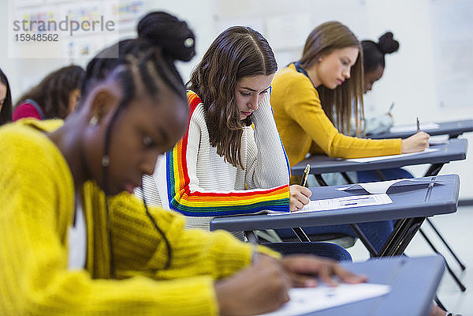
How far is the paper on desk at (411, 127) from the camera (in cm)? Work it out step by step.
Opposite edges: (389, 129), (439, 124)
True size ≈ 29.6 cm
Size in pixels = √((439 - 389)² + (129 - 124)²) = 50 px
Focal length ≈ 630 px
Depth = focal length · true size / size in pixels = 630 · 29.6 / 50 = 373.0 cm
